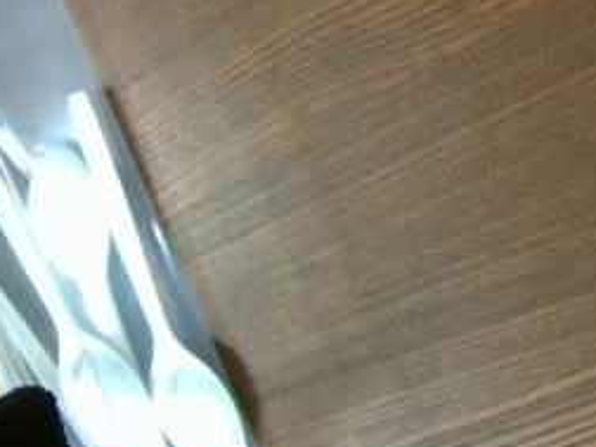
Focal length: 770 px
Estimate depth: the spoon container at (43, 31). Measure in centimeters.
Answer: 31.9
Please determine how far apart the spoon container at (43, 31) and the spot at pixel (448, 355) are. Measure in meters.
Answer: 0.202
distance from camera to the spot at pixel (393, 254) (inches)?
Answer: 11.0
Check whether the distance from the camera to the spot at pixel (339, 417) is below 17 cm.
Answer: No.
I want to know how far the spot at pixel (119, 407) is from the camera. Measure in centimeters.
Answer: 34.5
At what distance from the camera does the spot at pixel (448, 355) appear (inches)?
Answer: 11.0
